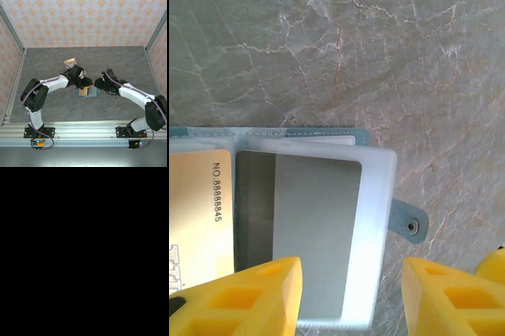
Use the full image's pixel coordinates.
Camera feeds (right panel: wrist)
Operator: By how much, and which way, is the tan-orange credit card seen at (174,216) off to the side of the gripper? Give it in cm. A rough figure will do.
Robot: 6 cm left
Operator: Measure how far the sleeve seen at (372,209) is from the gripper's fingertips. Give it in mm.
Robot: Approximately 36 mm
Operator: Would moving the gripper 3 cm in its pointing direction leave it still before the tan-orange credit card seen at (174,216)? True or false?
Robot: False
